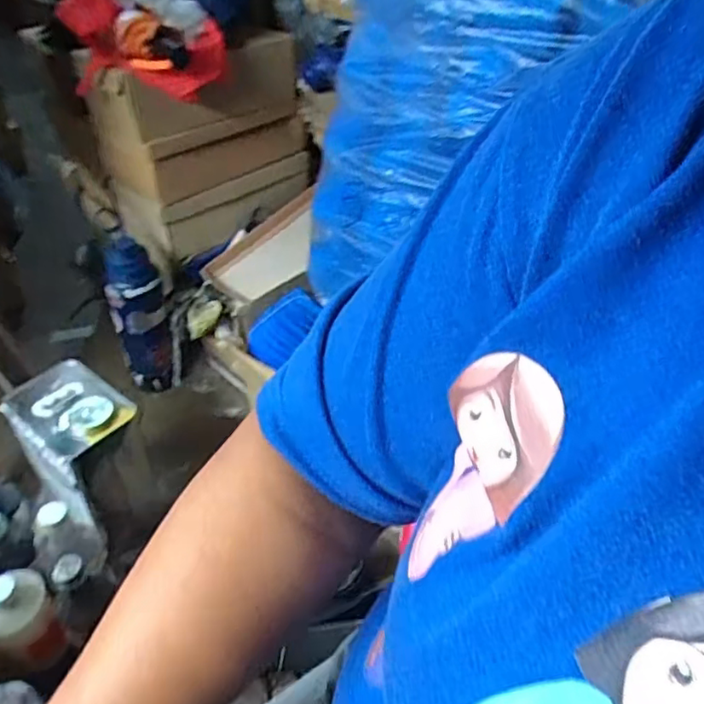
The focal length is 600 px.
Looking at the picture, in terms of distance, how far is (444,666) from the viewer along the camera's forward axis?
0.159 m

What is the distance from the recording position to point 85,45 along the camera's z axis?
0.857 m

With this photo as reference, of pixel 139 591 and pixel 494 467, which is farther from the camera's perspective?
pixel 139 591

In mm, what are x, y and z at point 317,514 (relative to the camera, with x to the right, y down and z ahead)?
(-16, 73, 269)

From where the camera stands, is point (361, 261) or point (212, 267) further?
point (212, 267)

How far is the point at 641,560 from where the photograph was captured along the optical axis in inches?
5.32

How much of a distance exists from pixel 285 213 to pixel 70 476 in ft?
2.109

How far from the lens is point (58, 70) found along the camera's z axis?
0.968 metres

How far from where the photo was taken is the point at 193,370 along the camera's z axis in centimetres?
107.8

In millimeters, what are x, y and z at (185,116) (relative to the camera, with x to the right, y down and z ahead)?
(-254, -360, 911)

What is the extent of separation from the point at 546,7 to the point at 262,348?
1.727 ft

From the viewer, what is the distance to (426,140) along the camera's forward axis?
656 millimetres

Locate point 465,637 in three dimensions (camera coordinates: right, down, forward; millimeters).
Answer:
(30, 74, 155)

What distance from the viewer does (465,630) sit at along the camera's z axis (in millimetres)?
156

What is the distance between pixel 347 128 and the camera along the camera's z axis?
74.4 centimetres

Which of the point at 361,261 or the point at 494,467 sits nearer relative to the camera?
the point at 494,467

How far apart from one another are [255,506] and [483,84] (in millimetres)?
506

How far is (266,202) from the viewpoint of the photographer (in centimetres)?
111.2

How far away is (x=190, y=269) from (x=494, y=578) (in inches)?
38.65

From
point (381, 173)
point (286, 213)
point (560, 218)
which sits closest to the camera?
point (560, 218)

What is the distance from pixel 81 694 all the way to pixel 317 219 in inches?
26.47

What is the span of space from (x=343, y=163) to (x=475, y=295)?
0.623m

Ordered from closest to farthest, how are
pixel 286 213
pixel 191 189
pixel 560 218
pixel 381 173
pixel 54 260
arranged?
pixel 560 218, pixel 381 173, pixel 191 189, pixel 286 213, pixel 54 260
